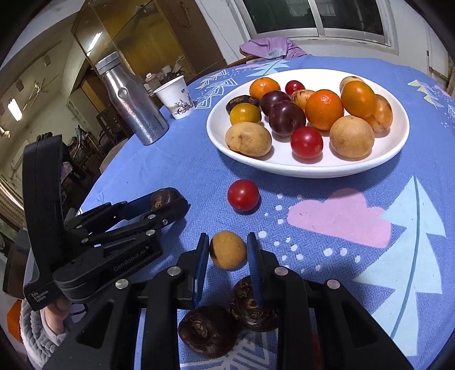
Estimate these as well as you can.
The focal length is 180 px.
Q1. Given that the small tan fruit at (227, 252) won't move, must the white oval plate at (299, 171) go left or right to reach it?
A1. Left.

Q2. Does the red cherry tomato at (243, 195) come in narrower than 0.05 m?
A2. Yes.

Q3. Where the white oval plate at (299, 171) currently is, that's where the red cherry tomato at (243, 195) should go; what's the move in the camera's left/right, up/down and forward/back directions? No need to be exact.
A3. Right 0.04 m, up 0.02 m, back 0.03 m.

Q4. Which vertical direction in the frame gets the small tan fruit at (227, 252) over to the white oval plate at (299, 171)?
A4. Up.

